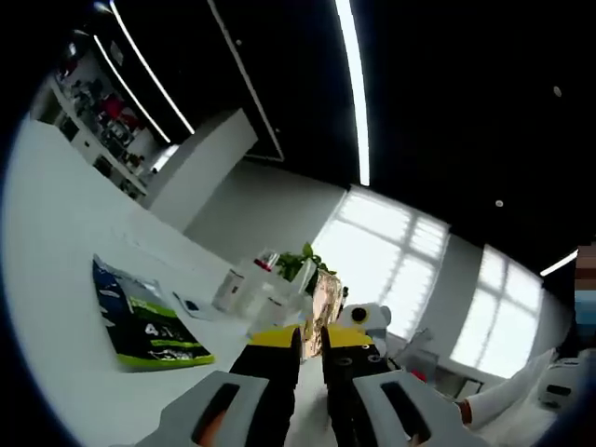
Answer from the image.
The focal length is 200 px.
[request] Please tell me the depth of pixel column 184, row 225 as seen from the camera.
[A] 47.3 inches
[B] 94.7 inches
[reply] B
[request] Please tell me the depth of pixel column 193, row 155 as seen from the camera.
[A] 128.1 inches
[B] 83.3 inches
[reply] B
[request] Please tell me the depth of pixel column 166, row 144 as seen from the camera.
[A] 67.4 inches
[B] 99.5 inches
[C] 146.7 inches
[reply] C
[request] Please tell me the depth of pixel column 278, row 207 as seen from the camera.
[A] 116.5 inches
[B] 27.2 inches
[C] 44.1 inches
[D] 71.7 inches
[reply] A
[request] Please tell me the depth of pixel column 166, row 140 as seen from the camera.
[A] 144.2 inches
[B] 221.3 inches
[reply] A
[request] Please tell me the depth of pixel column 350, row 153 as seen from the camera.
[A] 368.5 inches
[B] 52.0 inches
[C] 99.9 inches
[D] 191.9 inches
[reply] C
